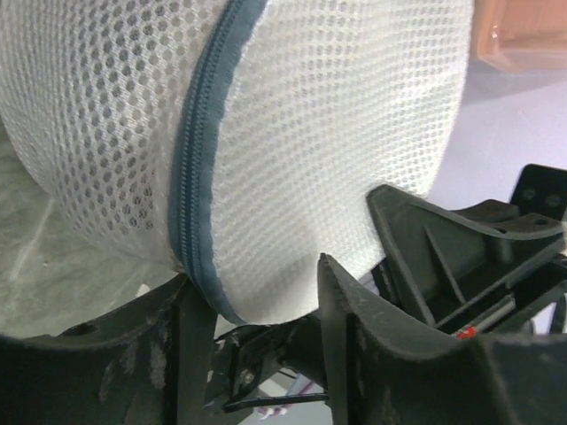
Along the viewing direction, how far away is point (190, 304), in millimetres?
119
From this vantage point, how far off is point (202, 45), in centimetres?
9.3
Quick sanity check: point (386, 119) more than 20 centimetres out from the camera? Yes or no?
No
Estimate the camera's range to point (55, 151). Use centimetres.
11.4
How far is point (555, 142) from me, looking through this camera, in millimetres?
497
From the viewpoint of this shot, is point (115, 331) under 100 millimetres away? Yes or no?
Yes
